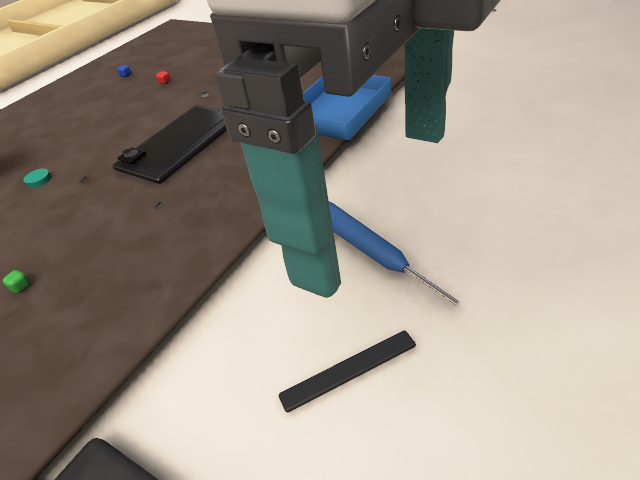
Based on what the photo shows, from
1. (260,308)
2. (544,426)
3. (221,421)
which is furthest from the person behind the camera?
(260,308)

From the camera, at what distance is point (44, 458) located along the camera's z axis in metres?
0.340

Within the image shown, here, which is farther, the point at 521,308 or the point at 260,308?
the point at 260,308

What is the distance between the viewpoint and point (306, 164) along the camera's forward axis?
14.2 centimetres

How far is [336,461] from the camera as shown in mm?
332

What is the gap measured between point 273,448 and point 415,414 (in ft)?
0.355

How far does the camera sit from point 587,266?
1.404ft

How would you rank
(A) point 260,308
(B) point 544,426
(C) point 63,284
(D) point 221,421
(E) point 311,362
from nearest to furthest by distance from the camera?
(B) point 544,426
(D) point 221,421
(E) point 311,362
(A) point 260,308
(C) point 63,284

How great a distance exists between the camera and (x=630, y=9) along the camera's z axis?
32.43 inches

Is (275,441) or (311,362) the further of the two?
(311,362)

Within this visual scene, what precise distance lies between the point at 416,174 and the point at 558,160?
6.45 inches

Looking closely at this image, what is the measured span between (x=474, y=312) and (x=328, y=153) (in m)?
0.273

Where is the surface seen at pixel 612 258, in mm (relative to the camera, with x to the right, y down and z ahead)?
(270, 17, 431)

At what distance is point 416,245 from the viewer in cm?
47.5

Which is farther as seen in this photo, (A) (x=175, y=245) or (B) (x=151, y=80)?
(B) (x=151, y=80)

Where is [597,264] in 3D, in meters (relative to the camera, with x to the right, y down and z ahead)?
(0.255, 0.022, 0.428)

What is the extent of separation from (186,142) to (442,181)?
33.4 centimetres

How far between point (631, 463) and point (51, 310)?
489 millimetres

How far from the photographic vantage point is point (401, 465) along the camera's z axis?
0.324 metres

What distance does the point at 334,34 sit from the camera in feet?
0.393

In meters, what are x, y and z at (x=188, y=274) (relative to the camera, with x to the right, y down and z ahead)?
(-0.129, 0.034, 0.458)

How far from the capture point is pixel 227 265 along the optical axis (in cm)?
46.2

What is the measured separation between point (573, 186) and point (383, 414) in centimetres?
33.6
